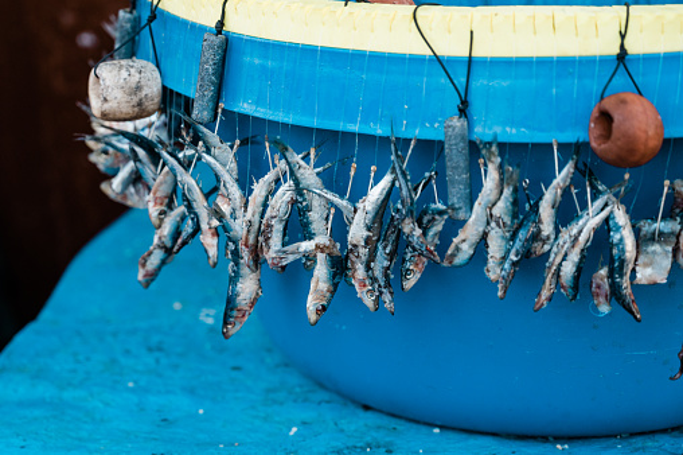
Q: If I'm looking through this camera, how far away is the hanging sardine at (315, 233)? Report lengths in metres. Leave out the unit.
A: 0.967
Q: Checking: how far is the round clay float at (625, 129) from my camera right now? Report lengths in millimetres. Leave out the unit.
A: 844
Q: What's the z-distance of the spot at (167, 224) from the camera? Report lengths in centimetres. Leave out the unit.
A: 107.6
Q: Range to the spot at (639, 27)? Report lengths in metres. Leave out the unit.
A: 0.869
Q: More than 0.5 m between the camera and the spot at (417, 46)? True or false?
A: true
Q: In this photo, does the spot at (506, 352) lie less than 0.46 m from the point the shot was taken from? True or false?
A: false
